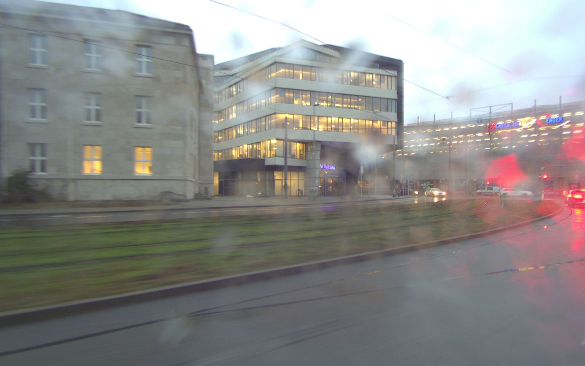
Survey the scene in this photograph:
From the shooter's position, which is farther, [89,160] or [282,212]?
[89,160]

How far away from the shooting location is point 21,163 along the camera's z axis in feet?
68.8

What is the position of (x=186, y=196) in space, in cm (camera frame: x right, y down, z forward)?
(-791, 99, 2349)

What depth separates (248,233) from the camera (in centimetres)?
870

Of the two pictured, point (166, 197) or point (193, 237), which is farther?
point (166, 197)

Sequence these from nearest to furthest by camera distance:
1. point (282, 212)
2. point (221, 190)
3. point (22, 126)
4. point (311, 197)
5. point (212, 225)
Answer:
point (212, 225), point (282, 212), point (22, 126), point (311, 197), point (221, 190)

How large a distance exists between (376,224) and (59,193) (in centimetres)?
2146

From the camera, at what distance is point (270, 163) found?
1922 inches

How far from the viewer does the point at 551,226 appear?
36.1 feet

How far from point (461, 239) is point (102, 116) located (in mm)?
23199

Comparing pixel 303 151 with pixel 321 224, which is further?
pixel 303 151

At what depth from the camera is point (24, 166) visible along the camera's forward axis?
2108 centimetres

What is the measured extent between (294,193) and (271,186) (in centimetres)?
467

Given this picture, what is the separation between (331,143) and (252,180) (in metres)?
15.7

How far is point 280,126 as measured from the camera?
46.8m

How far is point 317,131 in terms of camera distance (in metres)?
48.4

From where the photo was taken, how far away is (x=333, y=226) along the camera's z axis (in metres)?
10.4

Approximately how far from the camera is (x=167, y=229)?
9.33m

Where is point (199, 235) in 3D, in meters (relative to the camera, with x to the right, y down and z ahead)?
(-2.47, 1.34, 8.37)

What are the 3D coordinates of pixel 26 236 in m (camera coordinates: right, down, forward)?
(-6.58, 1.27, 7.85)

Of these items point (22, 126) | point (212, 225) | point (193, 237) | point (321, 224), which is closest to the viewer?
point (193, 237)

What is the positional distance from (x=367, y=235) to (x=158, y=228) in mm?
6162

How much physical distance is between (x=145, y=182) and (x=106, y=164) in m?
2.84
